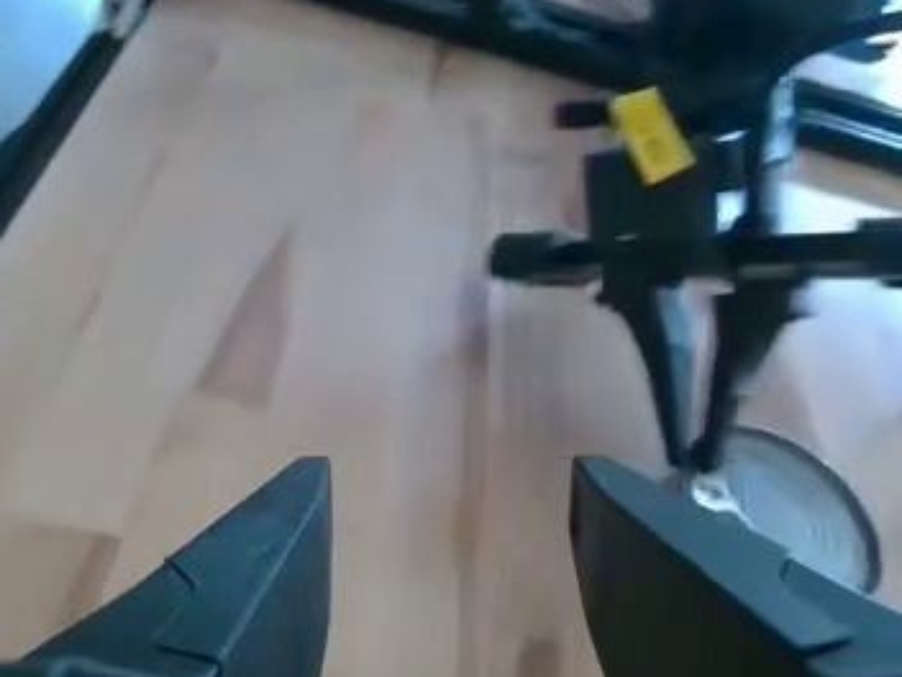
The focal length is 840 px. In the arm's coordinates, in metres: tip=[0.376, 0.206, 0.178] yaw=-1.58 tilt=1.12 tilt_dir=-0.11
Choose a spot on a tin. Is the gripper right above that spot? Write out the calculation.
Tin: at (790, 521)
Spot straight below the gripper: below the picture
Error right in the picture ≈ 0.217 m
Error up in the picture ≈ 0.138 m
Picture right, in the arm's axes = (cos(yaw), sin(yaw)) = (cos(-1.58), sin(-1.58)) = (-0.009, -1.000)
Picture up, in the arm's axes = (-sin(yaw), cos(yaw)) = (1.000, -0.009)
Move = error right * picture right + error up * picture up = 0.217 * (-0.009, -1.000) + 0.138 * (1.000, -0.009) = (0.136, -0.218) m
Goal = tip + move = (0.376, 0.206) + (0.136, -0.218) = (0.512, -0.012) m
Distance to move = sqrt(0.136^2 + (-0.218)^2) = 0.257 m
Lined up (within 0.02 m)? 0.257 >= 0.02, so no
